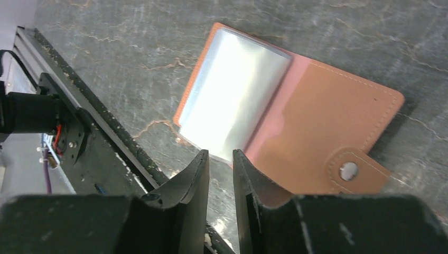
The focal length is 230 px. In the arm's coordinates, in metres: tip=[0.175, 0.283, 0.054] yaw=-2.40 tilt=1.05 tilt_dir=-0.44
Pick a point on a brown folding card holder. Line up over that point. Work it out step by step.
Brown folding card holder: at (330, 112)
Where the gripper would land: (253, 150)
Error right in the picture ~ 0.061 m
Error up in the picture ~ 0.027 m
Picture right, in the arm's axes = (cos(yaw), sin(yaw)) = (cos(-2.40), sin(-2.40)) = (-0.737, -0.675)
Picture up, in the arm's axes = (-sin(yaw), cos(yaw)) = (0.675, -0.737)
Move = error right * picture right + error up * picture up = 0.061 * (-0.737, -0.675) + 0.027 * (0.675, -0.737) = (-0.027, -0.061) m
Goal = tip + move = (0.175, 0.283) + (-0.027, -0.061) = (0.148, 0.222) m
Distance to move = sqrt((-0.027)**2 + (-0.061)**2) = 0.067 m
Lined up to begin with (within 0.02 m)? 0.067 >= 0.02, so no
